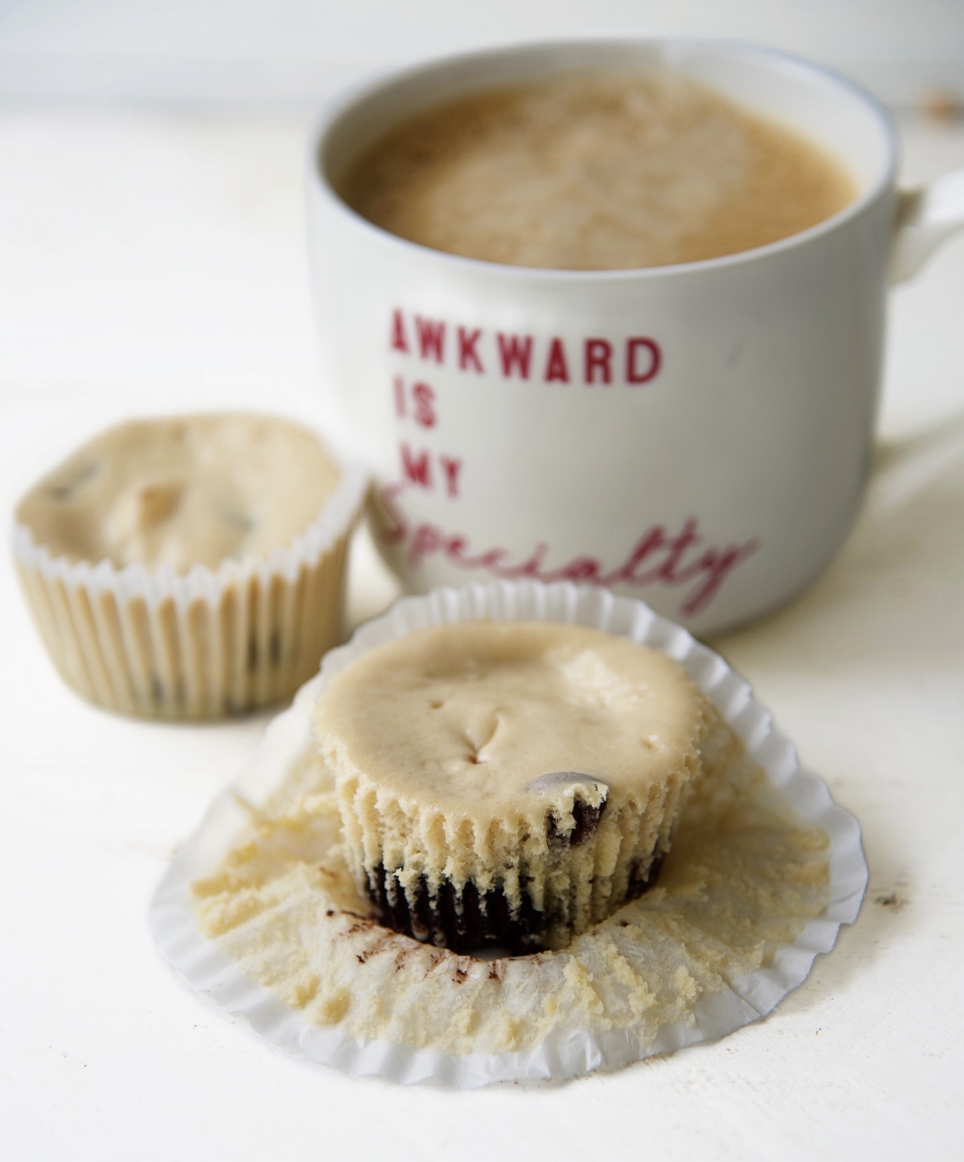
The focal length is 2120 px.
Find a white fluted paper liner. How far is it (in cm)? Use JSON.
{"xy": [563, 1040], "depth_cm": 32.6}
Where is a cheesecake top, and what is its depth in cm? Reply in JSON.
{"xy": [511, 719], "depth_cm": 34.9}
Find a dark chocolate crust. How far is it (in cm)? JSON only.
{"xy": [473, 912], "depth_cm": 34.1}
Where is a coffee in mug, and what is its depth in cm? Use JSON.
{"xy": [596, 176], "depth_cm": 41.1}
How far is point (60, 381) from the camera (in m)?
0.526
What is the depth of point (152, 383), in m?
0.529
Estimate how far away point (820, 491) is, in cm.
40.3
